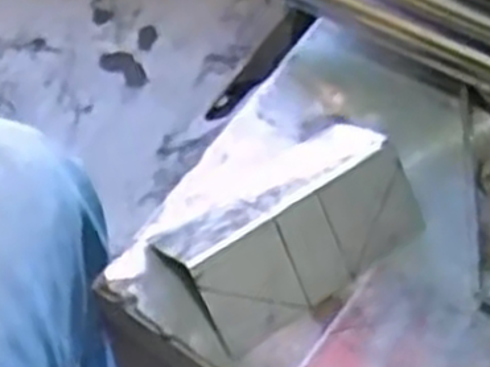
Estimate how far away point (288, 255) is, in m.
0.41
